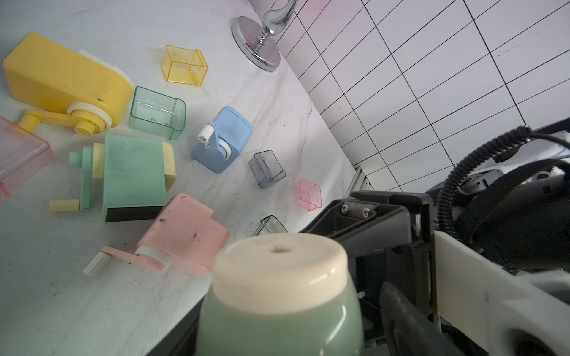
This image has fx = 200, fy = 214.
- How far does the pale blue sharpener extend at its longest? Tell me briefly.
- About 0.093 m, I think.
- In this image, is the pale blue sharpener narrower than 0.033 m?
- no
